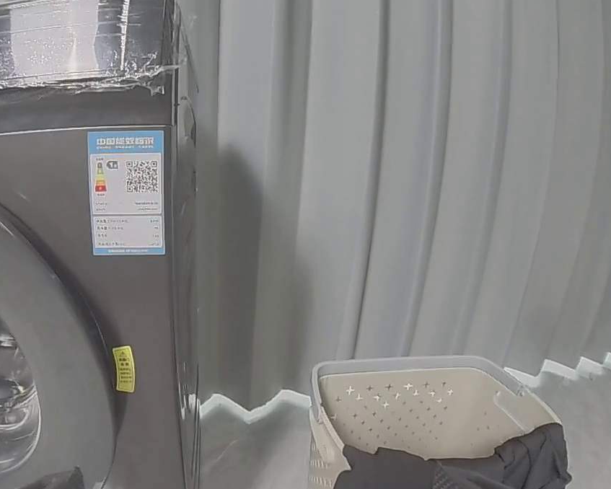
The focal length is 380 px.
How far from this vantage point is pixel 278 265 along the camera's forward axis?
3.034 ft

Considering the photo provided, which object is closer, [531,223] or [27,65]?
[27,65]

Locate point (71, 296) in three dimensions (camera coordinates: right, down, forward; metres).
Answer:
(-0.198, 0.042, 0.278)

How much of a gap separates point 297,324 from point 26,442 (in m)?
0.77

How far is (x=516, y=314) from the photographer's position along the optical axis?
3.683 feet

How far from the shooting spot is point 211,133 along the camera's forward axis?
846 mm

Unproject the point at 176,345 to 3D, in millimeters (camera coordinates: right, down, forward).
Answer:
(-127, 100, 347)

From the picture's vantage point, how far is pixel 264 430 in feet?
3.02

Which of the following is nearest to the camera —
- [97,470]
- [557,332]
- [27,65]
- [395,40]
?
[27,65]

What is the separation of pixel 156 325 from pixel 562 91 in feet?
4.48

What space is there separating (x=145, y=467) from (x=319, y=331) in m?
0.69

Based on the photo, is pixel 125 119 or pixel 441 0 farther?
pixel 441 0

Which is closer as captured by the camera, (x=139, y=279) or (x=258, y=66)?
(x=139, y=279)

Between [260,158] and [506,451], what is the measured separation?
0.72 metres

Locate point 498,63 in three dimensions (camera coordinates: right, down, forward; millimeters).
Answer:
(530, -494, 932)

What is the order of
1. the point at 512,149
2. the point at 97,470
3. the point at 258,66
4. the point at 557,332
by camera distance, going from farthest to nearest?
1. the point at 557,332
2. the point at 512,149
3. the point at 258,66
4. the point at 97,470

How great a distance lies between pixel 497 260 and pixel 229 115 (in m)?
0.89

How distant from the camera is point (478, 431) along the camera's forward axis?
0.67 meters

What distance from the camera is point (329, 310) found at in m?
0.99

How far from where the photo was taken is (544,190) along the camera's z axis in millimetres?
1043

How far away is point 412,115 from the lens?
0.94 metres

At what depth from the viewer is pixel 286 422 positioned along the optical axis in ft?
3.17

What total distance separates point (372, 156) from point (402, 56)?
11.35 inches
